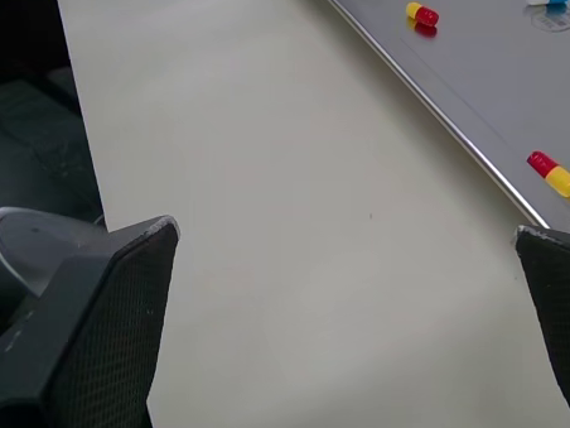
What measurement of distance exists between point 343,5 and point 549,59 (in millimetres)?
95

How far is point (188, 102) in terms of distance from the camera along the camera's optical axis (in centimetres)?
23.3

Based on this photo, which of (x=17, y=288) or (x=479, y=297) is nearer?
(x=479, y=297)

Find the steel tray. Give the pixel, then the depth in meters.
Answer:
[474,75], 0.209 meters

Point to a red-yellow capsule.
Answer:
[554, 172]

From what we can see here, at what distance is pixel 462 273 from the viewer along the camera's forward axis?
150 millimetres

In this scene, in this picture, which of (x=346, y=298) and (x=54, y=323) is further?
(x=346, y=298)

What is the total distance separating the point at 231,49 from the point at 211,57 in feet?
0.04

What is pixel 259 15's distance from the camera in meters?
0.27

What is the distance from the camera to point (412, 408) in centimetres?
12.5

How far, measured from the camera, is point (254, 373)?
0.14 meters

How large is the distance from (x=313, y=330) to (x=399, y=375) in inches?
1.12

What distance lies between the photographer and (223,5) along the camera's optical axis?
11.34 inches

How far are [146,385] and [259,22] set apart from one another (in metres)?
0.23

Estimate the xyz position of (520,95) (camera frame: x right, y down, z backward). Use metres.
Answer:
(0.097, -0.049, -0.196)

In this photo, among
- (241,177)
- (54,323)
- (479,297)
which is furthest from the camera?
(241,177)

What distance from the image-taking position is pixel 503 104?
194mm

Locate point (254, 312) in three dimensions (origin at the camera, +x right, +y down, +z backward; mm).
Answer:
(-9, 31, -155)

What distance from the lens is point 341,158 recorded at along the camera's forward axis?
0.630 feet
